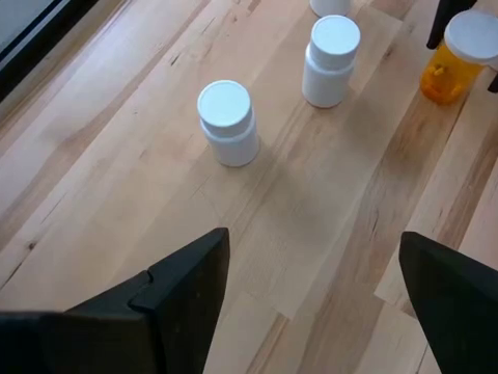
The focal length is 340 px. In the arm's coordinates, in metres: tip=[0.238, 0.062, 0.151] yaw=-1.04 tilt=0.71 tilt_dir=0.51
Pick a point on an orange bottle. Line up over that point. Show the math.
Orange bottle: at (451, 63)
Spot straight below the gripper: (300, 289)
Error right in the picture ≈ 0.117 m
Error up in the picture ≈ 0.164 m
Picture right, in the arm's axes = (cos(yaw), sin(yaw)) = (cos(-1.04), sin(-1.04)) = (0.506, -0.862)
Picture up, in the arm's axes = (-sin(yaw), cos(yaw)) = (0.862, 0.506)
Move = error right · picture right + error up · picture up = 0.117 · (0.506, -0.862) + 0.164 · (0.862, 0.506) = (0.201, -0.018) m
Target = tip + move = (0.238, 0.062) + (0.201, -0.018) = (0.439, 0.044) m
Distance to move = √(0.201² + (-0.018)²) = 0.202 m
Lined up to begin with (within 0.02 m)? 0.202 ≥ 0.02, so no
